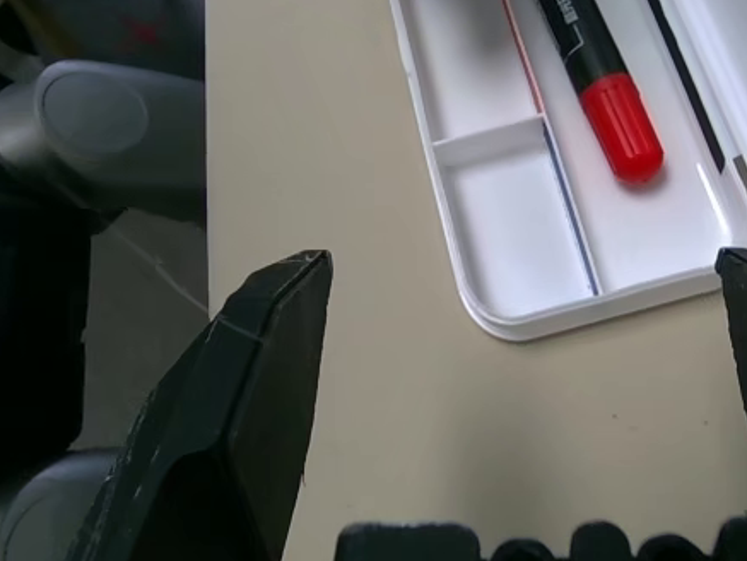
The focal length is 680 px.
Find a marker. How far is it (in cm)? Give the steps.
Location: (604, 82)
Edge pixels: (556, 40), (603, 18)
Size in pixels = √((603 - 556)² + (40 - 18)²) = 52 px
Physical size ≈ 1.6 cm
Depth = focal length · physical size / size in pixels = 680 · 1.6 / 52 = 20.9 cm
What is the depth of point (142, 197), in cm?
40.6
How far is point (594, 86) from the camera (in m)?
0.21
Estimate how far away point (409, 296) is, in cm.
20.4
